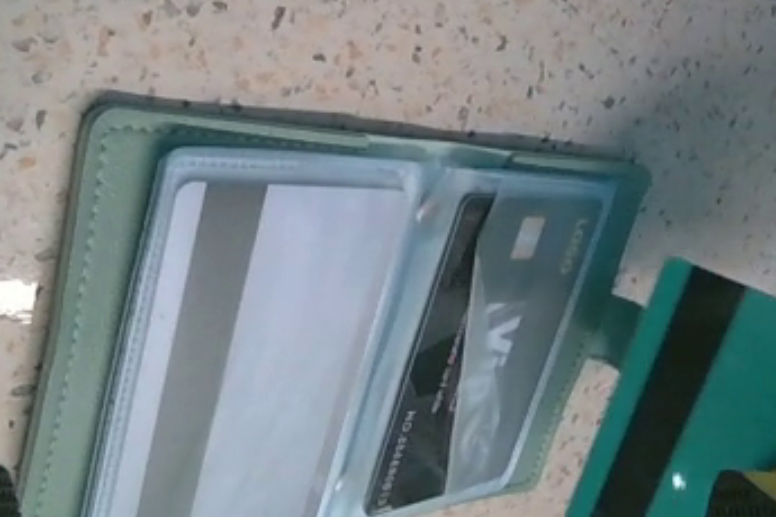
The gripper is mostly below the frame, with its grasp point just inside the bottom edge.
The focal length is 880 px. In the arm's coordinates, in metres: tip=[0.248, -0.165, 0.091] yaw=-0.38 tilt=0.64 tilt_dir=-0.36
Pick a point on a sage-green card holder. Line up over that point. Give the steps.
Sage-green card holder: pixel (486, 243)
Going straight down, the gripper lands at: (89, 229)
Gap right in the picture ≈ 0.088 m
Gap up in the picture ≈ -0.029 m
Picture right, in the arm's axes = (cos(yaw), sin(yaw)) = (cos(-0.38), sin(-0.38)) = (0.929, -0.371)
Picture up, in the arm's axes = (-sin(yaw), cos(yaw)) = (0.371, 0.929)
Move = gap right * picture right + gap up * picture up = 0.088 * (0.929, -0.371) + (-0.029) * (0.371, 0.929) = (0.071, -0.060) m
New position = tip + move = (0.248, -0.165) + (0.071, -0.060) = (0.319, -0.225) m
Length of the move = sqrt(0.071^2 + (-0.060)^2) = 0.093 m
Lined up before moving (within 0.02 m)? 0.093 >= 0.02, so no
